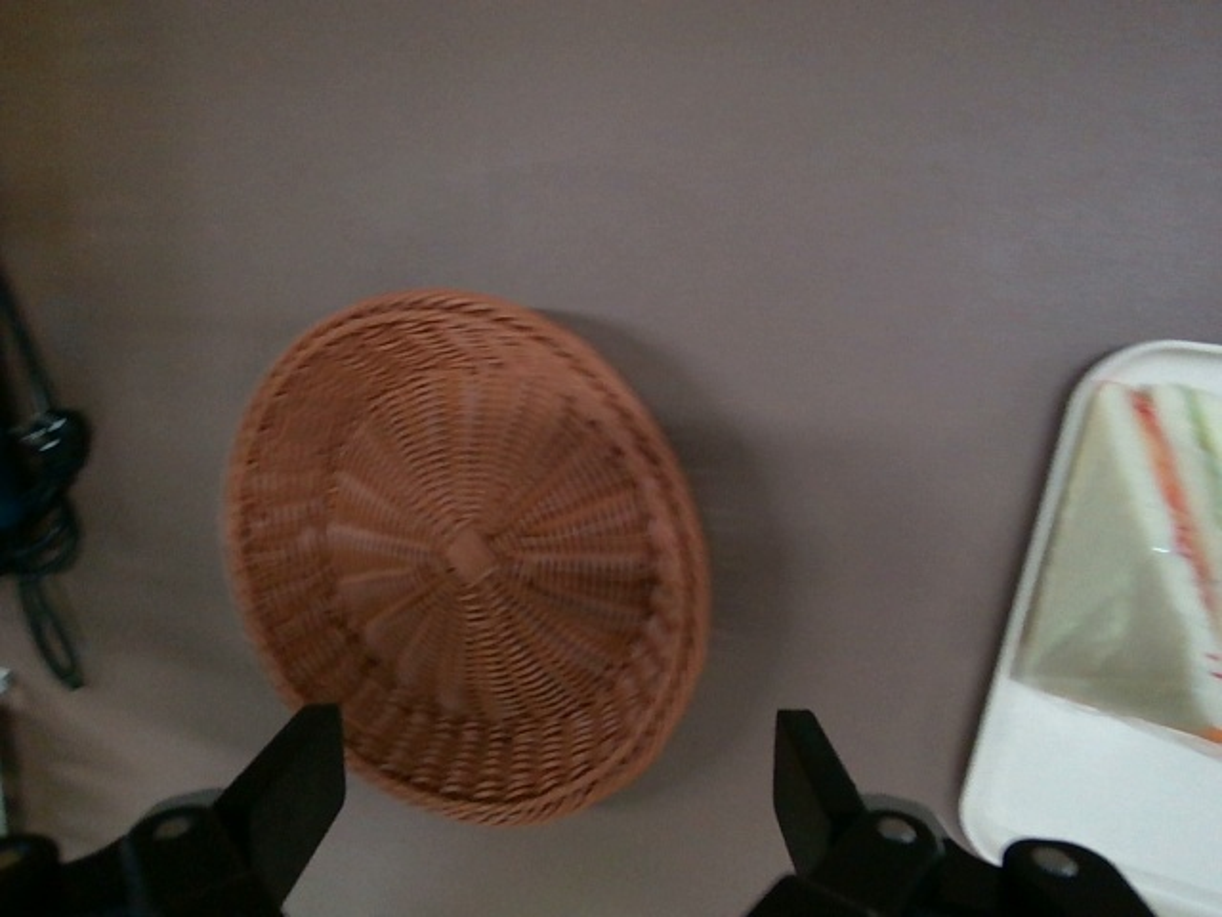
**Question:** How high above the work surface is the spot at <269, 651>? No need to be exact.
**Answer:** The spot at <269, 651> is 0.06 m above the work surface.

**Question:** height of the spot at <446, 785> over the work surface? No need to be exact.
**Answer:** Relative to the work surface, the height of the spot at <446, 785> is 0.05 m.

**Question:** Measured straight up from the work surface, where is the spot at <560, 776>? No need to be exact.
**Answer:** Relative to the work surface, the height of the spot at <560, 776> is 0.05 m.

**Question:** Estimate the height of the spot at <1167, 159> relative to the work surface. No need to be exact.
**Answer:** Measured up from the work surface, the spot at <1167, 159> is at 0.00 m.

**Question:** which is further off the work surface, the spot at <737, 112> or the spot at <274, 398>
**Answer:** Of the spot at <737, 112> and the spot at <274, 398>, the spot at <274, 398> is higher.

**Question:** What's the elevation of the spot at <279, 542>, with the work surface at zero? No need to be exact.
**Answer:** The spot at <279, 542> is 0.04 m above the work surface.

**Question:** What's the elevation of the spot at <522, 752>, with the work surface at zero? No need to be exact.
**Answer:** Measured up from the work surface, the spot at <522, 752> is at 0.03 m.

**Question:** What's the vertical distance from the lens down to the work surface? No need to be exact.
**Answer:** The camera is 0.38 m above the work surface.

